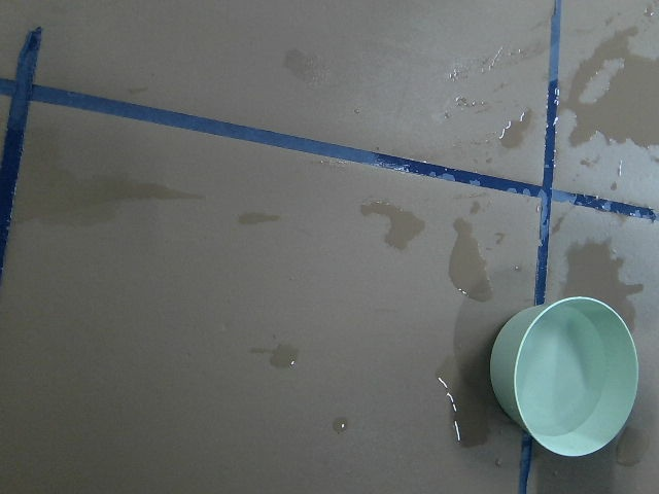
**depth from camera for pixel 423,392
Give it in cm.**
36.8 cm

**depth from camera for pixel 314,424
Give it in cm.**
34.0 cm

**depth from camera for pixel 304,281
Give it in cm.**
34.1 cm

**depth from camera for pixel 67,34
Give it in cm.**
29.9 cm

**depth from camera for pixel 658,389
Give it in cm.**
44.4 cm

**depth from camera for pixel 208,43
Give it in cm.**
32.6 cm

